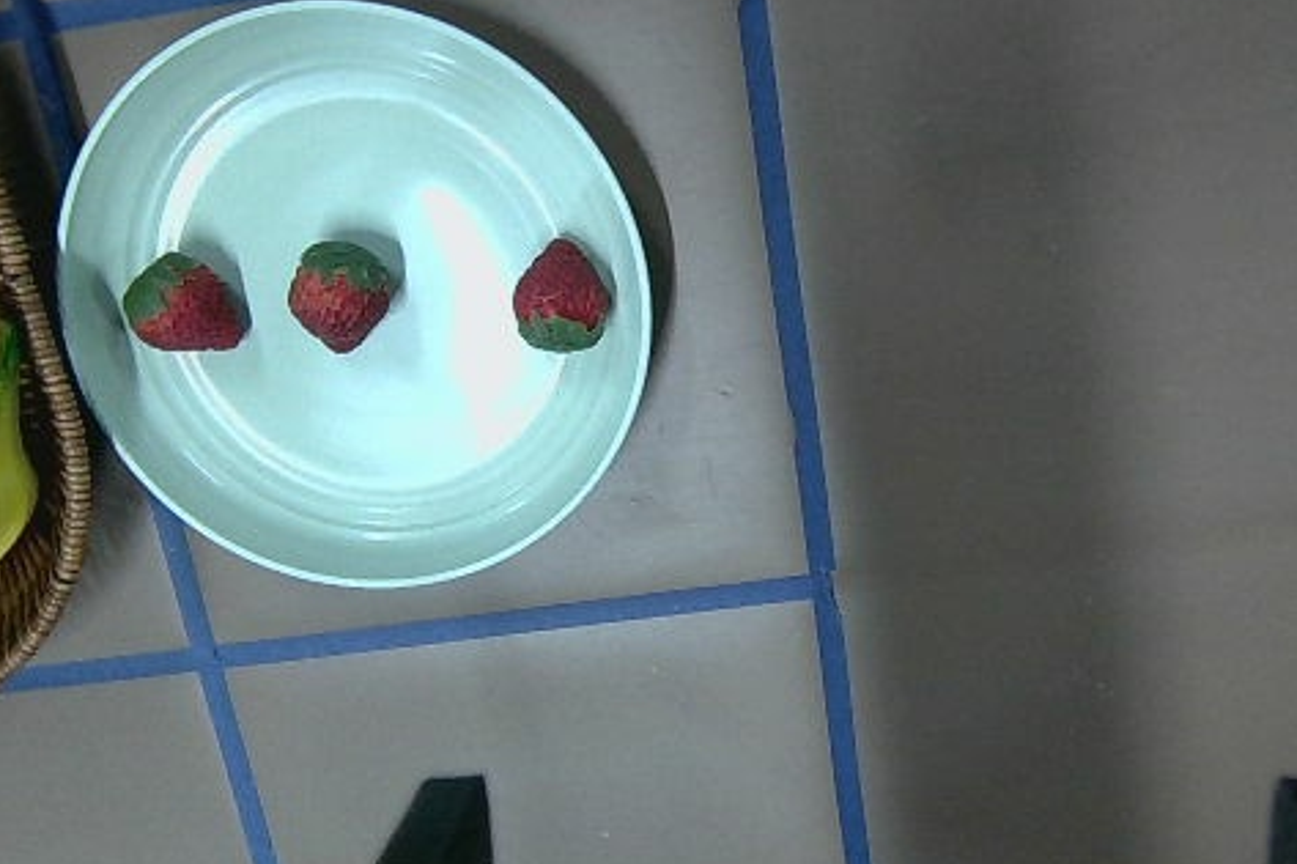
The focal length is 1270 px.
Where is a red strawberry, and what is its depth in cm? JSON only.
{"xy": [176, 300], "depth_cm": 41.0}
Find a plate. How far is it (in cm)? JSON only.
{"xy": [401, 462], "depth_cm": 45.4}
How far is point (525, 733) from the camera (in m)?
0.49
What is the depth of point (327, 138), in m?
0.42
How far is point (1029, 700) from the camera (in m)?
0.48
